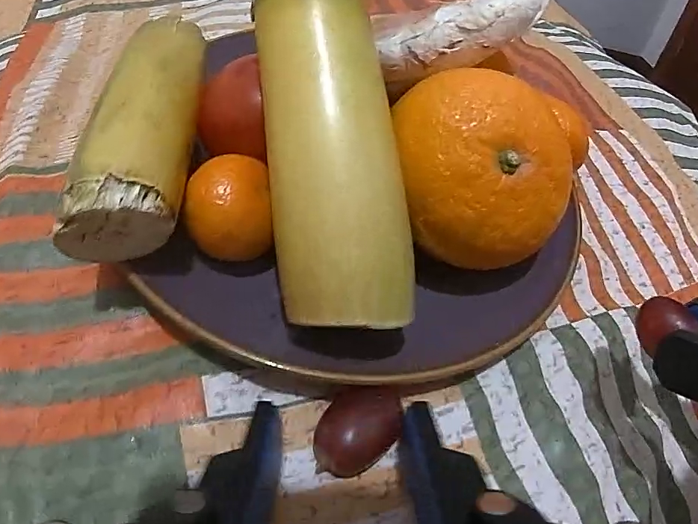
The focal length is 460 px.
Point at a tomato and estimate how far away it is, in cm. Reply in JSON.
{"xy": [235, 106], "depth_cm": 14.4}
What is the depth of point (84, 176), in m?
0.10
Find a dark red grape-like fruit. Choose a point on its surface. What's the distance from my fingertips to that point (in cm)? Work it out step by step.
Where the fingertips would meet: at (342, 419), depth ~ 13.1 cm
Dark red grape-like fruit: at (355, 427), depth ~ 11.9 cm
Forward = object depth - fingertip depth = 11.9 - 13.1 = -1.2 cm
Right of the fingertips ~ 0.3 cm
Down from the fingertips ~ -0.1 cm
Straight-line distance = sqrt(forward**2 + right**2 + down**2) = sqrt((-1.2)**2 + 0.3**2 + (-0.1)**2) = 1.2 cm
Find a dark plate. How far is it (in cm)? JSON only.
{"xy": [261, 327], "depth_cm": 13.7}
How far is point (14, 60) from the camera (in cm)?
21.3
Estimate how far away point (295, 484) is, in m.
0.12
